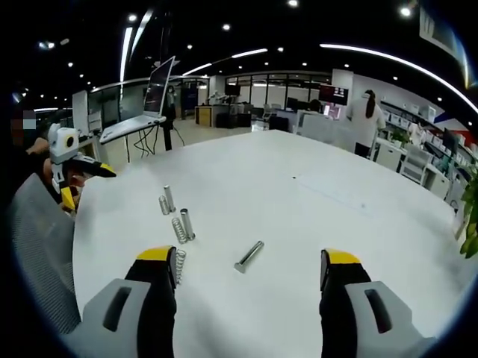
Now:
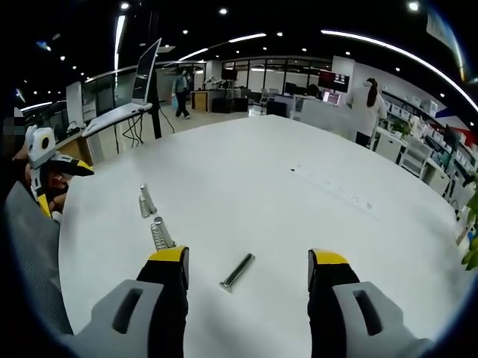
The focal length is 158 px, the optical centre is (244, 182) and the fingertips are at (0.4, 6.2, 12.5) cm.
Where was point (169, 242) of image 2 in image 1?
[190, 233]
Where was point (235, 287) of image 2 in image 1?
[248, 267]
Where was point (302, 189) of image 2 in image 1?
[305, 193]
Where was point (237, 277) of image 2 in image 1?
[249, 258]
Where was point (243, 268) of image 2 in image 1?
[254, 251]
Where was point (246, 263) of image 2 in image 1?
[257, 248]
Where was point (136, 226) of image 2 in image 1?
[155, 223]
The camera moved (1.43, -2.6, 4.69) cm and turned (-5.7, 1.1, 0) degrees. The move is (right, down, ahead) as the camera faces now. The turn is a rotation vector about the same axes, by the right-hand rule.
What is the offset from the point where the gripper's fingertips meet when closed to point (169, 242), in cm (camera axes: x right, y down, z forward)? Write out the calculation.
In image 1: (190, 233)
Lens distortion: too large to triangulate
Depth ≈ 18.8 cm
Right of the camera ≈ -10.2 cm
Down from the camera ≈ 8.2 cm
From the fingertips = (right, down, depth) - fingertips = (-10.2, 8.2, 18.8) - (0.4, 6.2, 12.5) = (-10.6, 2.0, 6.3) cm
If I closed now, would that point be between the fingertips? no
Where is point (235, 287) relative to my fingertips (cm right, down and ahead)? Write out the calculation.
In image 1: (248, 267)
Lens distortion: too large to triangulate
Depth ≈ 16.0 cm
Right of the camera ≈ -1.1 cm
Down from the camera ≈ 12.7 cm
From the fingertips = (right, down, depth) - fingertips = (-1.1, 12.7, 16.0) - (0.4, 6.2, 12.5) = (-1.5, 6.5, 3.5) cm
If I closed now, would that point be between the fingertips? no
